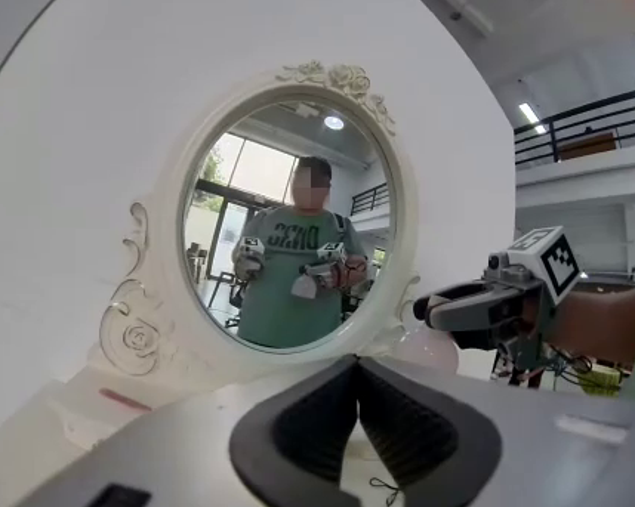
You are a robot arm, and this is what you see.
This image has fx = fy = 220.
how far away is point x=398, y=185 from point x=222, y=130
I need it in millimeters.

412

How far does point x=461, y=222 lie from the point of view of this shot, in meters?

0.599

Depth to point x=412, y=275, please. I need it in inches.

19.8

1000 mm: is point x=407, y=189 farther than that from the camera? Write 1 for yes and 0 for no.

0

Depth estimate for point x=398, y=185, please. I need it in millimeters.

514

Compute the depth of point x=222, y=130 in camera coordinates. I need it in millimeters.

389

